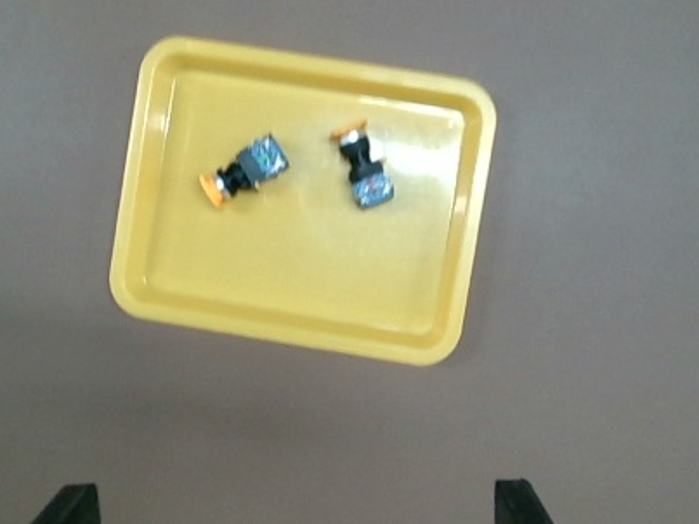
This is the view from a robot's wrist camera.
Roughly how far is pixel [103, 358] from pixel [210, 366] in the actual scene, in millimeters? 108 millimeters
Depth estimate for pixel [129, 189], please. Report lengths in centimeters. 62.4 centimeters
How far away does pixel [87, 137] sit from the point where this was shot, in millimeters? 652 millimeters
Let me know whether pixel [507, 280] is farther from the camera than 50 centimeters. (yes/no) yes
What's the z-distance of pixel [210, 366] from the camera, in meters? 0.657 meters
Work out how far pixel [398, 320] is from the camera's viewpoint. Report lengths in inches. 25.5 inches
